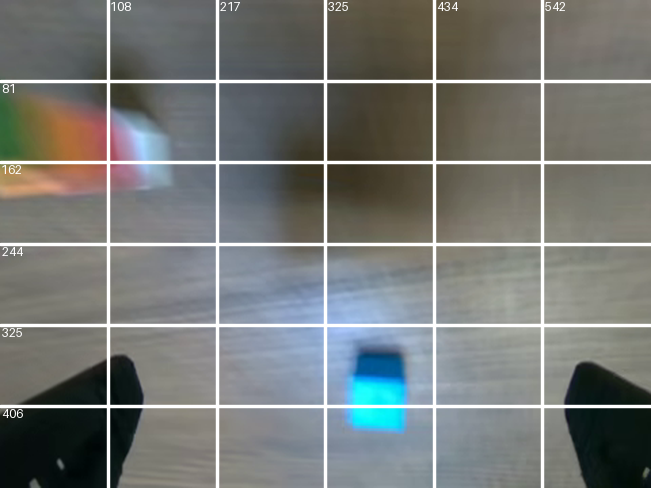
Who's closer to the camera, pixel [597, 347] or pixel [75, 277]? Pixel [597, 347].
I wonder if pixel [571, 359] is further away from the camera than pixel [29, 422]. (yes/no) Yes.
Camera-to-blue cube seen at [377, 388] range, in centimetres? 21.3 cm.
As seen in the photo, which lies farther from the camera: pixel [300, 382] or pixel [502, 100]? Pixel [300, 382].
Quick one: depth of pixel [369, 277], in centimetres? 22.8 cm.
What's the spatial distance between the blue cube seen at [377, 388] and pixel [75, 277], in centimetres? 17.5 cm.
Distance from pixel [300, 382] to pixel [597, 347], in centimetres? 15.7 cm.
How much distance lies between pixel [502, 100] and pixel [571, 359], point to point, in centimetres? 13.6 cm.
